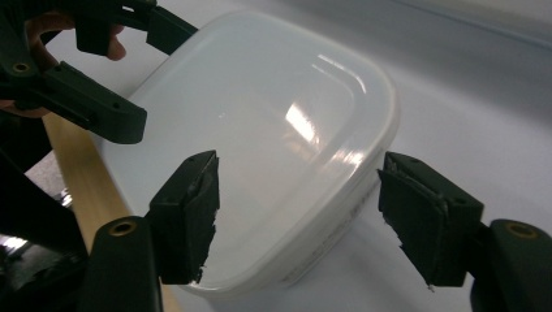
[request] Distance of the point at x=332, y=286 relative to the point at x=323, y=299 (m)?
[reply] 0.008 m.
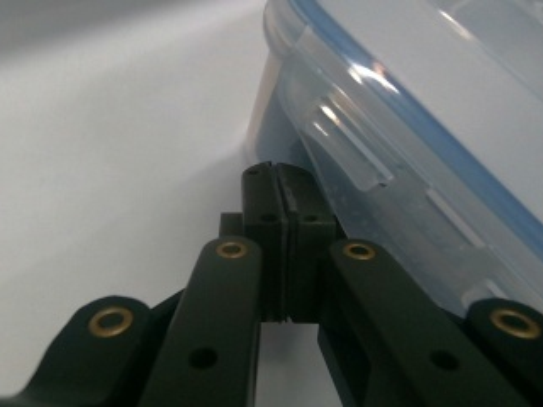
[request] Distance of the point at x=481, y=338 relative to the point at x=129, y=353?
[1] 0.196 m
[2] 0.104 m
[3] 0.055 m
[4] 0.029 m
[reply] 3
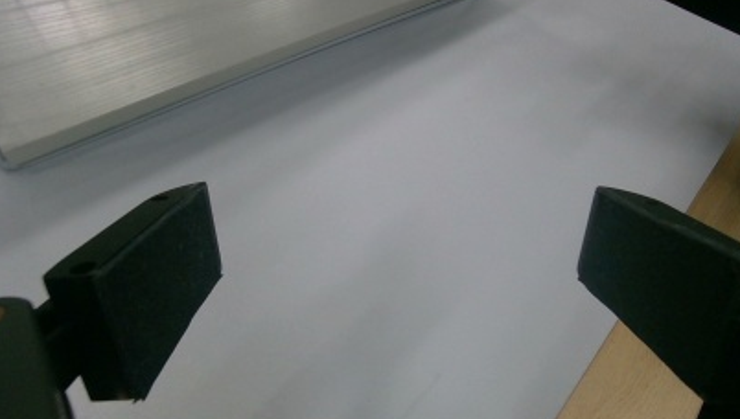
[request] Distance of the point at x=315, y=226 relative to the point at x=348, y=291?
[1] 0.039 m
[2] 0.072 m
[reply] 1
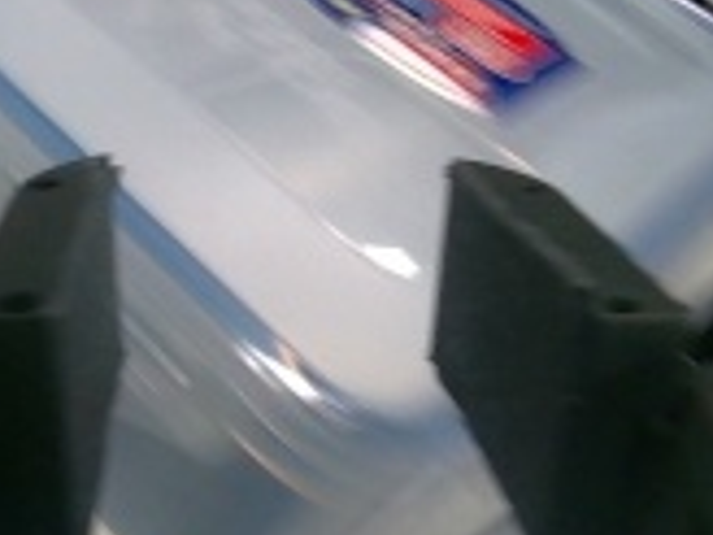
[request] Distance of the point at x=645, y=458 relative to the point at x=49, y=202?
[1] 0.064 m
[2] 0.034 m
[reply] 1
